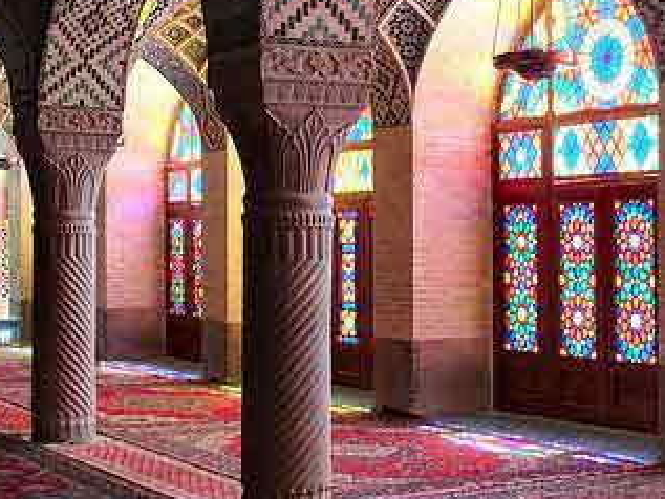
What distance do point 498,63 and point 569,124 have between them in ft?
7.89

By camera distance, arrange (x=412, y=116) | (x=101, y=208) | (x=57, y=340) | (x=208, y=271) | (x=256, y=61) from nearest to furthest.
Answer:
(x=256, y=61) < (x=57, y=340) < (x=412, y=116) < (x=208, y=271) < (x=101, y=208)

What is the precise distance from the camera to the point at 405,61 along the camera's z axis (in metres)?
11.4

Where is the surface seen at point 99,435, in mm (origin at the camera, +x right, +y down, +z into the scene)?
(-1756, 1399, 10187)

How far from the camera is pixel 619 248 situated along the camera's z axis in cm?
1054

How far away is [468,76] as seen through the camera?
1173 centimetres

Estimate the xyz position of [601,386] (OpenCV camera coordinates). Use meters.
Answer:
(2.16, 1.11, 10.71)

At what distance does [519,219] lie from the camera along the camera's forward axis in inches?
456

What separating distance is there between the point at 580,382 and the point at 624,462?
6.35 ft

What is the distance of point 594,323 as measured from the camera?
10785 millimetres

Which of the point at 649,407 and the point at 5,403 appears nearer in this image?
the point at 649,407

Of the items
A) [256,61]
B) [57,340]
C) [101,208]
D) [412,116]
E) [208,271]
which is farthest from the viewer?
[101,208]

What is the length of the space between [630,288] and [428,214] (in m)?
1.97

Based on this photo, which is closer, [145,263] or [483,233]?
[483,233]

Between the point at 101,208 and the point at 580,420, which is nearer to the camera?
the point at 580,420

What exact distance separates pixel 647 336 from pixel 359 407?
3.08m

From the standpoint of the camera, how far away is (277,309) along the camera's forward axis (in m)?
6.60

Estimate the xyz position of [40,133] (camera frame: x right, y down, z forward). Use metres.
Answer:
(-2.06, -0.83, 9.49)

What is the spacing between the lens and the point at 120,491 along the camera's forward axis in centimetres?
781

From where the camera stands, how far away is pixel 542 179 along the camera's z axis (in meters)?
11.3

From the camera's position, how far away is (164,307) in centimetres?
1804

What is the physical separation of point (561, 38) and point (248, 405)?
5.57 m

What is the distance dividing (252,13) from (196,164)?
1072 centimetres
